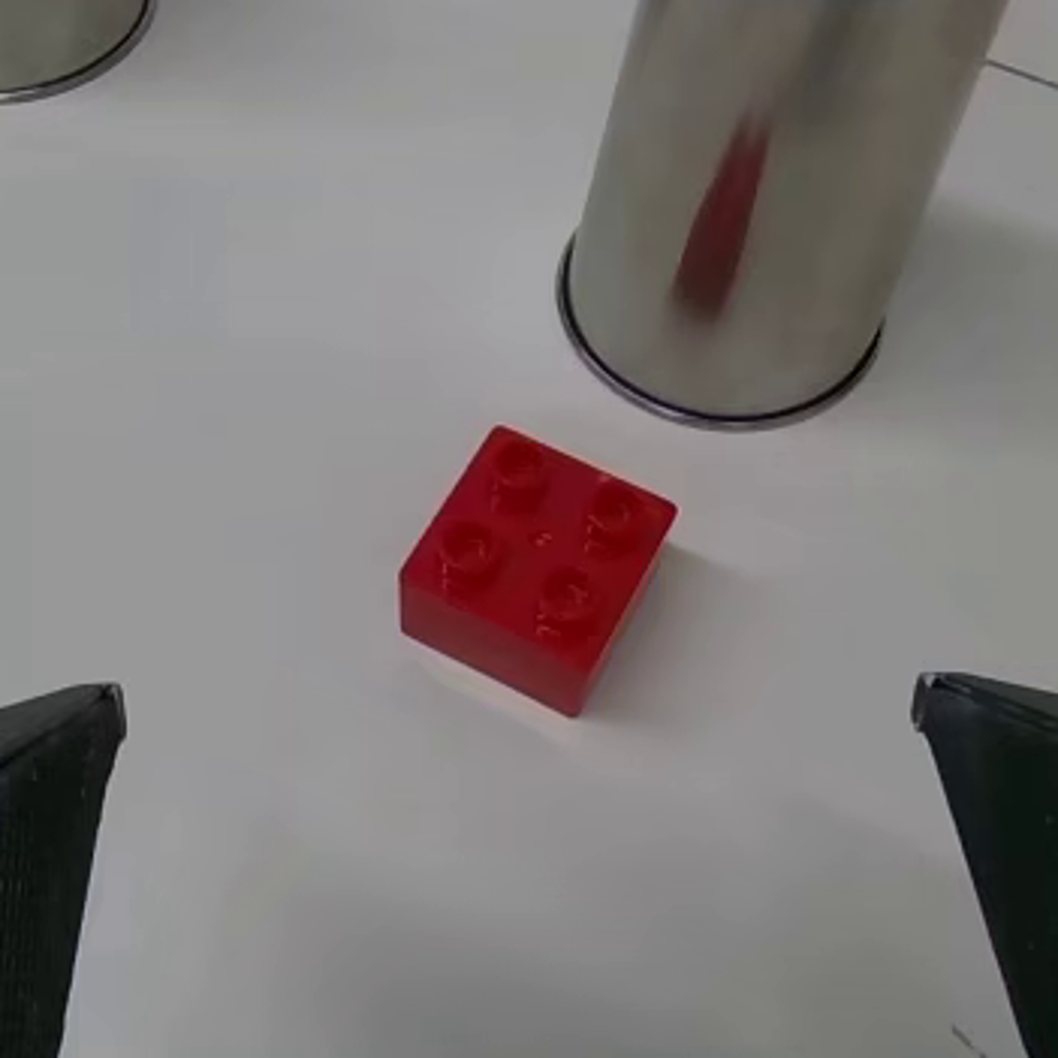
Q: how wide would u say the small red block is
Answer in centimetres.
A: 3.2
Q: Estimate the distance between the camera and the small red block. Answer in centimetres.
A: 17.6
